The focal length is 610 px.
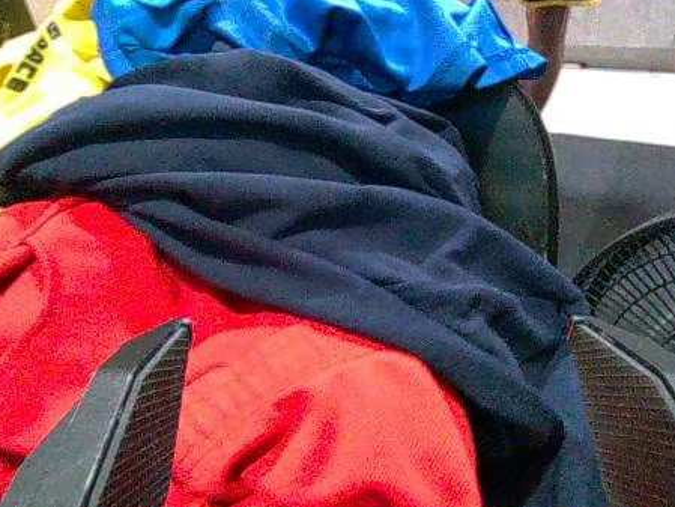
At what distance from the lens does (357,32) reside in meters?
0.379

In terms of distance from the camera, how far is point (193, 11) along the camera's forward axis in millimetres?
374

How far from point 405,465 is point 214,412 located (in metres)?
0.076

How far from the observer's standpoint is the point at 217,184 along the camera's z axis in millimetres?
299

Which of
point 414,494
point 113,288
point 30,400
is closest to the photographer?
point 414,494

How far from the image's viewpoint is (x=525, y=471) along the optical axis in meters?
0.285

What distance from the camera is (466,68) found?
37.6 centimetres

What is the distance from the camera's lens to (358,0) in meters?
0.395

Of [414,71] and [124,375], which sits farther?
[414,71]

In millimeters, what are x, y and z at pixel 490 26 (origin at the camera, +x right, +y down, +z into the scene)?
(108, -161, 437)

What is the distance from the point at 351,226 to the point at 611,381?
203 mm

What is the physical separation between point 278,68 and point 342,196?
0.285 feet

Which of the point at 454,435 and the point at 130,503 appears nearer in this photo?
the point at 130,503

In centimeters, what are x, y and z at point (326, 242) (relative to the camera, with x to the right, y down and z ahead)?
(-0.6, -0.5, 29.0)

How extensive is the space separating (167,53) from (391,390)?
0.273 meters

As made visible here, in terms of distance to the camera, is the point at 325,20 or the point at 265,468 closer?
the point at 265,468

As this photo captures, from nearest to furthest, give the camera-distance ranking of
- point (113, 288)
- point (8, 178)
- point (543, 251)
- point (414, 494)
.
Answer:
1. point (414, 494)
2. point (113, 288)
3. point (8, 178)
4. point (543, 251)

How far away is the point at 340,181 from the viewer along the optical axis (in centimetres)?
30.9

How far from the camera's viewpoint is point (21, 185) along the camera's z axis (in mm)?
362

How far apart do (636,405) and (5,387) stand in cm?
24.9

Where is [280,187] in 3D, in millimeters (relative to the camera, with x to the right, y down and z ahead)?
(-28, -32, 293)

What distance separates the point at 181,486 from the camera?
225 mm

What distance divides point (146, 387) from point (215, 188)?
0.726ft
